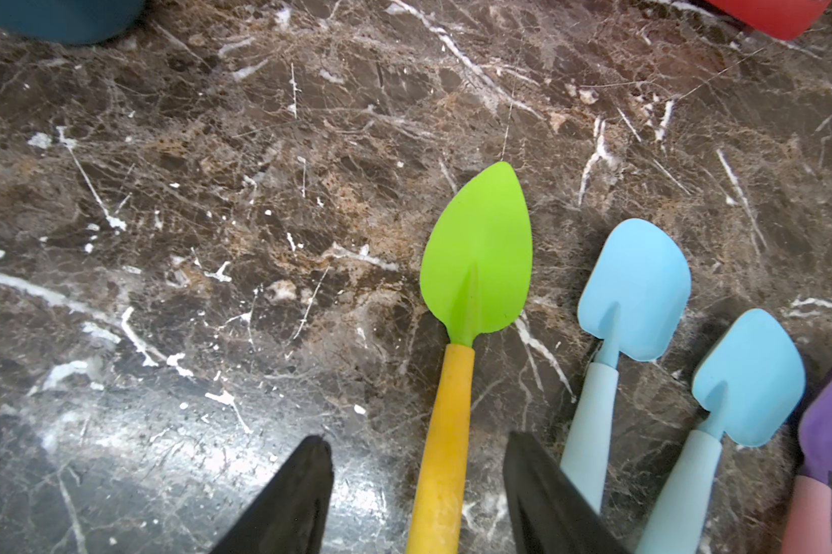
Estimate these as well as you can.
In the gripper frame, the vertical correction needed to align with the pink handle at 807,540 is 17.0 cm down.
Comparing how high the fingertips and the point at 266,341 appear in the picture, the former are lower.
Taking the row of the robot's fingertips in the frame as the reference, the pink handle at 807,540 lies below it.
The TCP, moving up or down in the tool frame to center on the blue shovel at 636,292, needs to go 3.2 cm down.
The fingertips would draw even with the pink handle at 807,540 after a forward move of 6.3 cm.
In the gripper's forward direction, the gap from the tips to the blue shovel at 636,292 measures 13.2 cm.
